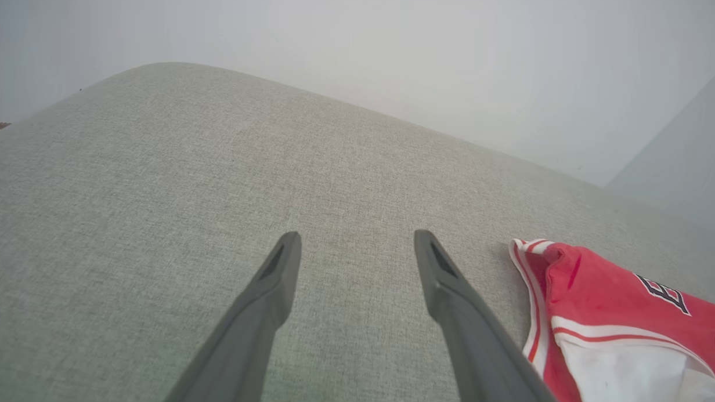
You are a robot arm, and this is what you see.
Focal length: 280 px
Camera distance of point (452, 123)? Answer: Its depth is about 25.3 in.
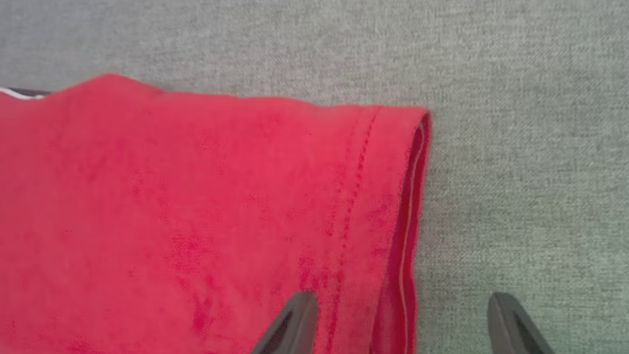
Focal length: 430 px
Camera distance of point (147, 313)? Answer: Its depth is about 5.7 in.
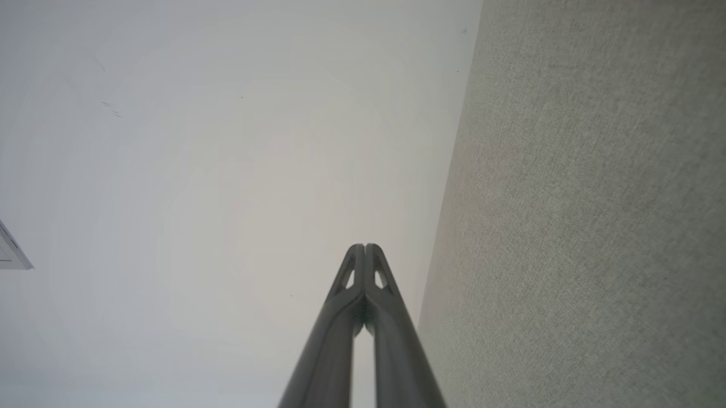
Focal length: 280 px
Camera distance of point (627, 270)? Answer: Its depth is about 4.9 in.
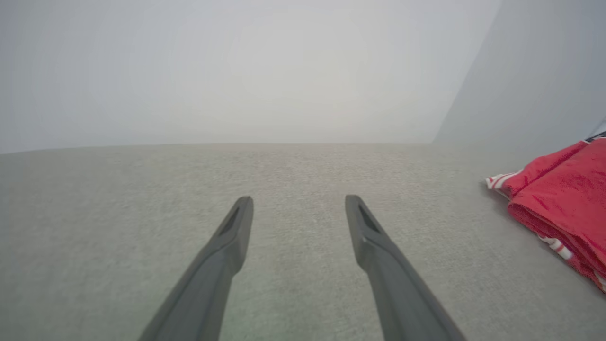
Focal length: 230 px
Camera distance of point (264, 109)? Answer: Its depth is about 20.4 in.
